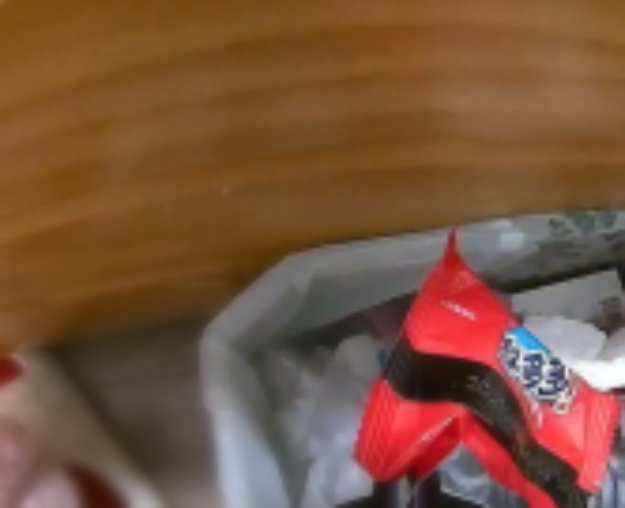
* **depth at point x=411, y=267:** 191 millimetres.
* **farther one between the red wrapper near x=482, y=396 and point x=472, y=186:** Point x=472, y=186.
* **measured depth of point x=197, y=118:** 97 millimetres.
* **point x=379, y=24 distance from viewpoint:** 78 millimetres.
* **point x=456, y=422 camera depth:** 106 millimetres.
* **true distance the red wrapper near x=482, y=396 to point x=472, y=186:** 71 millimetres.
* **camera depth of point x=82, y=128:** 90 millimetres.
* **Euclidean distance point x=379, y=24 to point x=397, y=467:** 88 millimetres.
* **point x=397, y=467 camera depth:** 97 millimetres.
